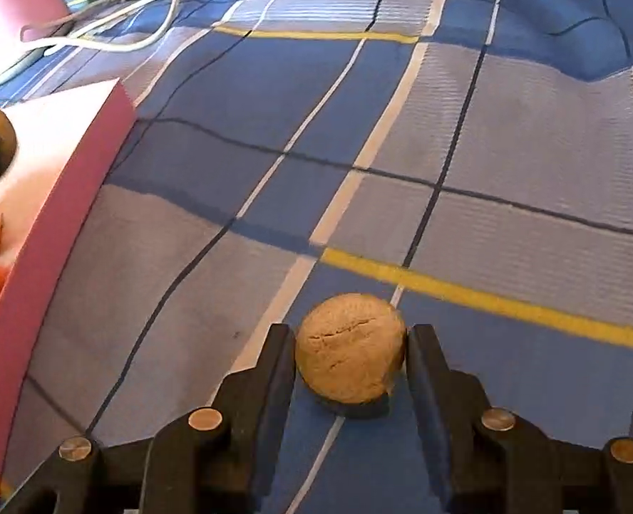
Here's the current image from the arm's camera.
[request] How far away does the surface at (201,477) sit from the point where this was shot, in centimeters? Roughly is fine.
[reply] I'd estimate 7 cm.
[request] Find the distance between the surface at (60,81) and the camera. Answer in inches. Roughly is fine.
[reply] Somewhere near 13 in.
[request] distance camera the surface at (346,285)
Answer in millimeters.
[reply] It's about 161 mm away.
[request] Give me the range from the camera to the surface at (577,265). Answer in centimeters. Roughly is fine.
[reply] 14 cm.
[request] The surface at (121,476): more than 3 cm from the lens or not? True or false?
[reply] true
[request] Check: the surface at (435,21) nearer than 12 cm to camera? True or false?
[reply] false
